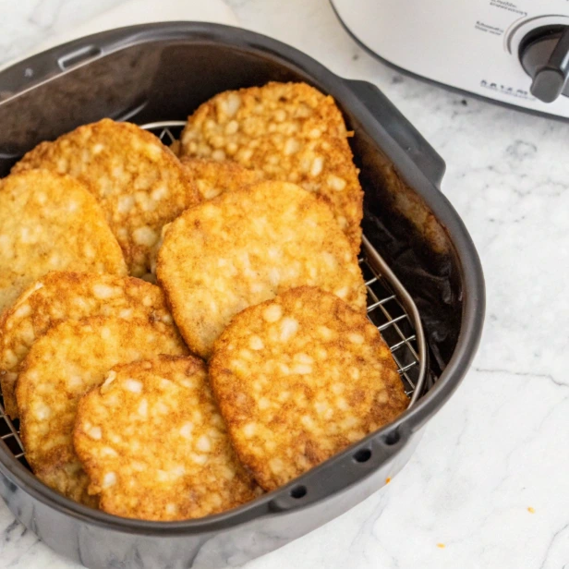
A straight line from the metal crisper rack @ (380,313) to the golden hash brown patty @ (250,256) would be 7.9 cm long.
